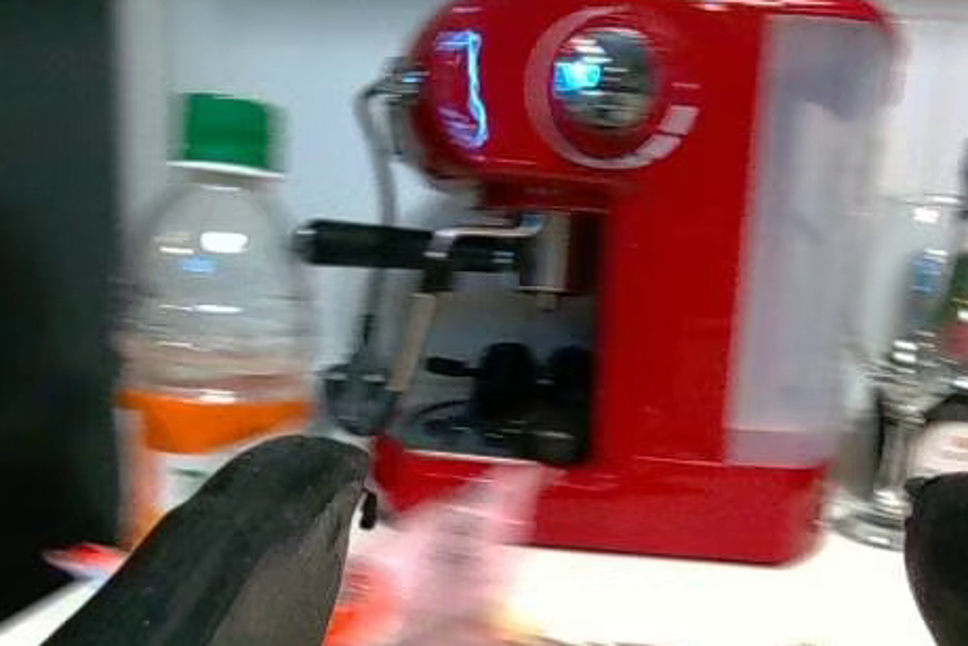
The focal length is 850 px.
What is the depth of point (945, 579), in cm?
9.2
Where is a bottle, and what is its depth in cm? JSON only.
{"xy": [217, 354], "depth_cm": 24.4}
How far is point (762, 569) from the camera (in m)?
0.436
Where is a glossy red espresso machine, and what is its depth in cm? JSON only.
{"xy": [661, 146], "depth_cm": 40.2}
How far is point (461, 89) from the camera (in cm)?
40.6
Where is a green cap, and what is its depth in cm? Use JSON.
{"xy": [226, 129], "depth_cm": 24.5}
